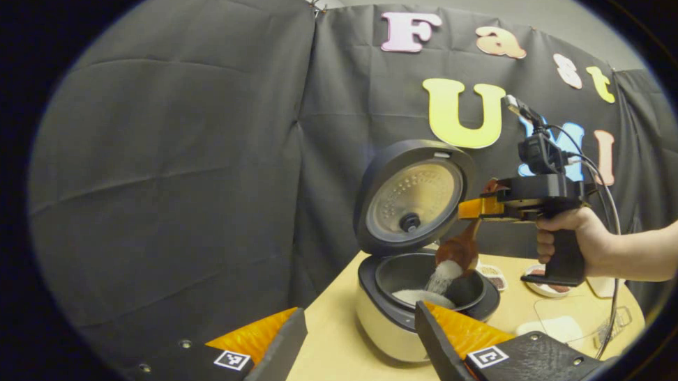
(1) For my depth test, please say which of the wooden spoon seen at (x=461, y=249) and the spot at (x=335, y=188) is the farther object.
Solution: spot at (x=335, y=188)
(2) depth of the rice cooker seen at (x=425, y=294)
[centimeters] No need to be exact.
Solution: 45
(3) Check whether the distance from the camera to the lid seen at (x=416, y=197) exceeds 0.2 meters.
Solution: yes
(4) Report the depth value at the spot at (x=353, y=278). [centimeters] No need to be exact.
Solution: 63
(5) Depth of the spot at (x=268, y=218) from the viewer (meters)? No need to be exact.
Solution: 0.84
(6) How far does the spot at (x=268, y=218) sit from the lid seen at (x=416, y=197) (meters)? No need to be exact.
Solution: 0.61
